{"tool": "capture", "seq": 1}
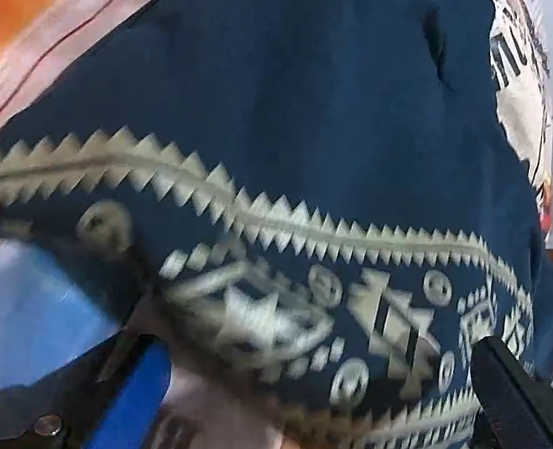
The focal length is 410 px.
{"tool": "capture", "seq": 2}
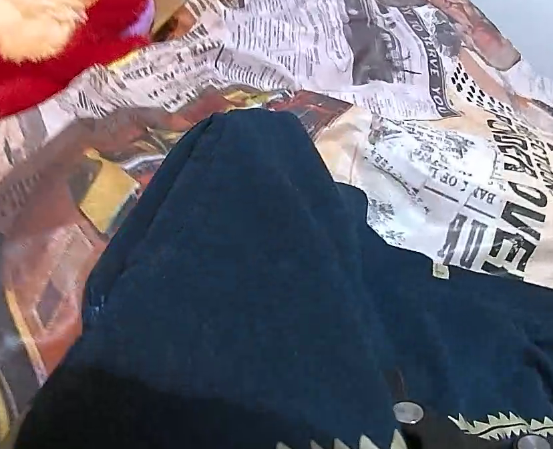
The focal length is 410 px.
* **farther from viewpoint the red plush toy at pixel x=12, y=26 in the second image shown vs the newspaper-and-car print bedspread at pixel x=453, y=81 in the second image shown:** the newspaper-and-car print bedspread
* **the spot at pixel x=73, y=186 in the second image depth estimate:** 19 cm
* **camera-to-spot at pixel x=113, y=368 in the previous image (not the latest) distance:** 10 cm
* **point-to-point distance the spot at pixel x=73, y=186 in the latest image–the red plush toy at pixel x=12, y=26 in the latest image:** 24 cm
